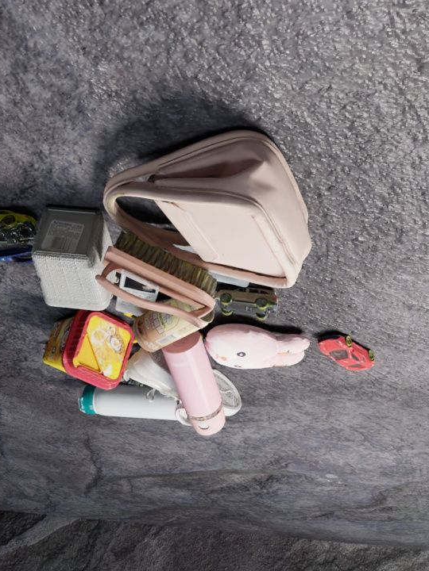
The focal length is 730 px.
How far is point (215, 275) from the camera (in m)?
0.95
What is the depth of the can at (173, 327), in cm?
106.9
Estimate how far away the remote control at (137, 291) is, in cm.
106.2
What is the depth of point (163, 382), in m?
1.25
